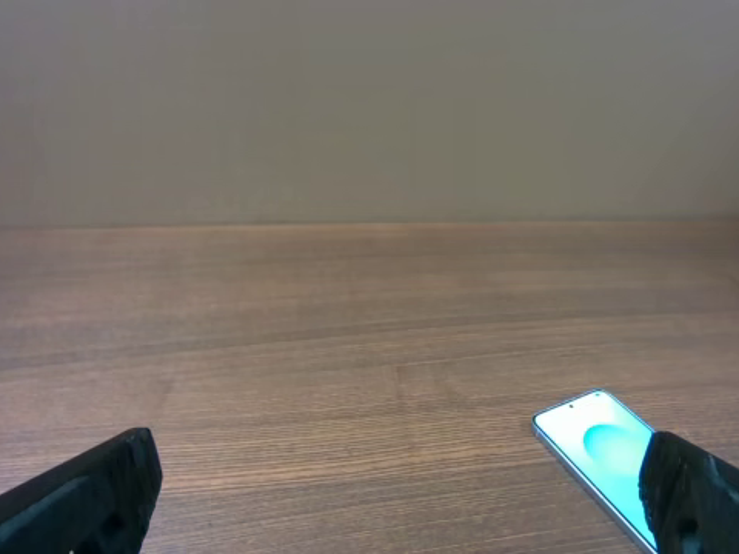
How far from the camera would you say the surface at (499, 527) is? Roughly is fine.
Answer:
267 mm.
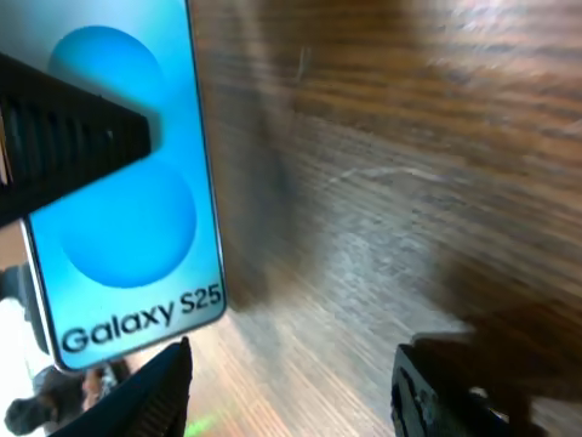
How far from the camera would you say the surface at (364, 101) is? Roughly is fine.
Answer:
91 mm.
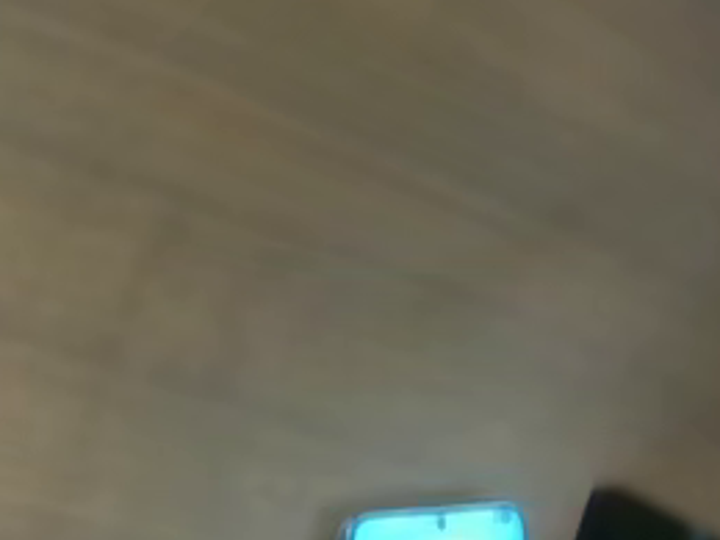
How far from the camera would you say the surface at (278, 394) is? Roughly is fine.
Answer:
282 mm.
